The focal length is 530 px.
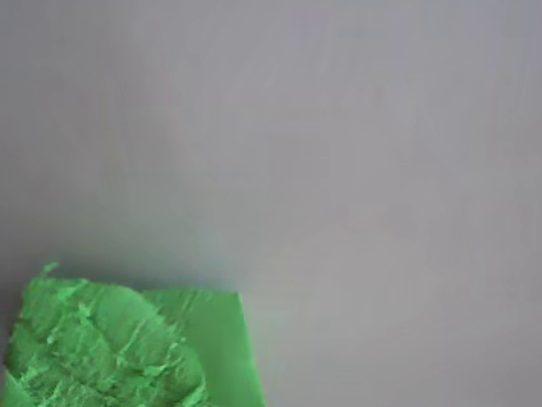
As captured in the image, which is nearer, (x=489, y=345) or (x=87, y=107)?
(x=87, y=107)

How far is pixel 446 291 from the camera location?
0.11 metres

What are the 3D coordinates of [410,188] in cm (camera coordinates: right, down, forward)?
(2.5, -0.3, 10.3)

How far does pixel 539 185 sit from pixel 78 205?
0.282 ft

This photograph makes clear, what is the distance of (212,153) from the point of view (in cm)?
9.4

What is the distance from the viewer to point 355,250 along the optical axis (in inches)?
4.19

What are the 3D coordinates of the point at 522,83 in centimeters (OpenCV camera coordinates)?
(4.3, -2.1, 9.9)

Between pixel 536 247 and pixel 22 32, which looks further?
pixel 536 247

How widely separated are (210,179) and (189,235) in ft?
0.04

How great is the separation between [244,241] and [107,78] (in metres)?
0.04

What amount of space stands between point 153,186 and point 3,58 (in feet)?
0.11

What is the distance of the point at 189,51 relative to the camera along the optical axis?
8.6 centimetres

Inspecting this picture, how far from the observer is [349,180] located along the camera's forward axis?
100mm

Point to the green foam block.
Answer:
[130, 386]

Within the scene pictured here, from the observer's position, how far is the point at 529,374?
0.12 meters

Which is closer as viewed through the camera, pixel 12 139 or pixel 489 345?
pixel 12 139

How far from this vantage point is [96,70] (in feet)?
0.28

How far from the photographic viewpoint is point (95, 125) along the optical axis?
0.09 metres
